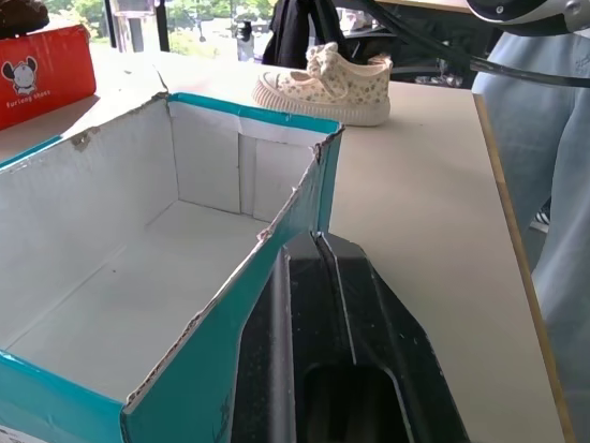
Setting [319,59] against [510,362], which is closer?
[510,362]

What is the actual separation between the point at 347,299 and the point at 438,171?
1.219ft

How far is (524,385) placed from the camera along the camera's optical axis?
0.709 ft

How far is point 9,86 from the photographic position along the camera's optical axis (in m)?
0.427

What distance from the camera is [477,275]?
0.934 ft

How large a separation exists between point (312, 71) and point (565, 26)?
27.1cm

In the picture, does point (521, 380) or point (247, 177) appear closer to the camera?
point (521, 380)

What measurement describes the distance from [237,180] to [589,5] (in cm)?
23.0

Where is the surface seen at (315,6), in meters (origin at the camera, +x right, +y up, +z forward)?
(0.055, 0.572, 1.136)

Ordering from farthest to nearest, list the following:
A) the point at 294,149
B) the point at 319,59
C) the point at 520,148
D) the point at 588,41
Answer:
the point at 520,148 > the point at 588,41 > the point at 319,59 > the point at 294,149

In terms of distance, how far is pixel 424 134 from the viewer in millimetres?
481

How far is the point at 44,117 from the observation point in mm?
466

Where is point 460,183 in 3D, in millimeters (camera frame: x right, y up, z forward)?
(150, 34, 390)

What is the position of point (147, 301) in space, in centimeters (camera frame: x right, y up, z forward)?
(-8.5, -4.7, 24.3)

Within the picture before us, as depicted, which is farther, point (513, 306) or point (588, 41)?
point (588, 41)

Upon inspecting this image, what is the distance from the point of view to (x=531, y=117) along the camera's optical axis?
0.685 m

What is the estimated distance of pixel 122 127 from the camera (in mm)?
257

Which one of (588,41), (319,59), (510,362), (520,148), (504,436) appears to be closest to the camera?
(504,436)

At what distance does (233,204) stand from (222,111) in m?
0.069

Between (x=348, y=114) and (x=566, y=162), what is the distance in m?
0.398

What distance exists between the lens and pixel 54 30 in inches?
18.30

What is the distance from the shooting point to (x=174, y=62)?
27.05 inches

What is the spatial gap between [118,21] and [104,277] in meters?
0.475
